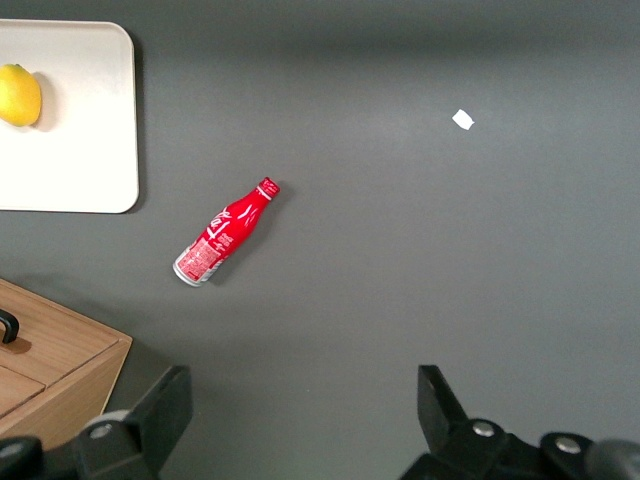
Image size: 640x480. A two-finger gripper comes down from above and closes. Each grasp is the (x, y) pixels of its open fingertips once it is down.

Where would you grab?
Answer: [[211, 213], [248, 248]]

